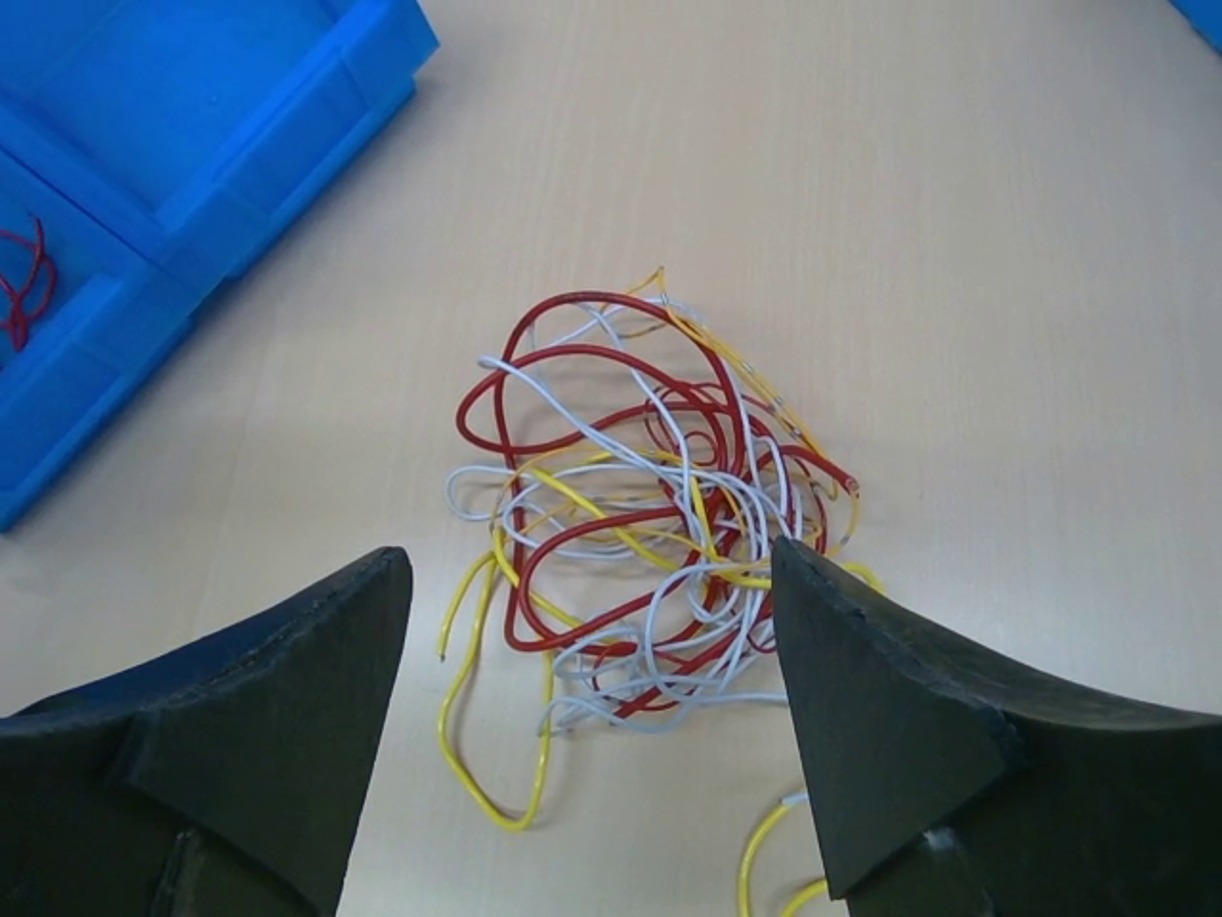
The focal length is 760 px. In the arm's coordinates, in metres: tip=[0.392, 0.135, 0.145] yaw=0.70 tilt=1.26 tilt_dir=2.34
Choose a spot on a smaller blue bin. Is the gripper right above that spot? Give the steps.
Smaller blue bin: at (117, 316)
Going straight down, the gripper lands at: (665, 638)
Offset right in the picture: about -0.202 m
Offset up in the picture: about 0.125 m
Picture right, in the arm's axes = (cos(yaw), sin(yaw)) = (cos(0.70), sin(0.70)) = (0.765, 0.644)
Picture up, in the arm's axes = (-sin(yaw), cos(yaw)) = (-0.644, 0.765)
Move = offset right * picture right + offset up * picture up = -0.202 * (0.765, 0.644) + 0.125 * (-0.644, 0.765) = (-0.235, -0.034) m
New position = tip + move = (0.392, 0.135) + (-0.235, -0.034) = (0.157, 0.101) m
Distance to move = sqrt((-0.235)^2 + (-0.034)^2) = 0.237 m
Lined up (within 0.02 m)? 0.237 >= 0.02, so no
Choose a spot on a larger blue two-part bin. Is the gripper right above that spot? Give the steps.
Larger blue two-part bin: at (193, 123)
Going straight down, the gripper lands at: (665, 638)
Offset right in the picture: about -0.231 m
Offset up in the picture: about 0.265 m
Picture right, in the arm's axes = (cos(yaw), sin(yaw)) = (cos(0.70), sin(0.70)) = (0.765, 0.644)
Picture up, in the arm's axes = (-sin(yaw), cos(yaw)) = (-0.644, 0.765)
Move = offset right * picture right + offset up * picture up = -0.231 * (0.765, 0.644) + 0.265 * (-0.644, 0.765) = (-0.347, 0.054) m
New position = tip + move = (0.392, 0.135) + (-0.347, 0.054) = (0.045, 0.189) m
Distance to move = sqrt((-0.347)^2 + 0.054^2) = 0.351 m
Lined up (within 0.02 m)? 0.351 >= 0.02, so no
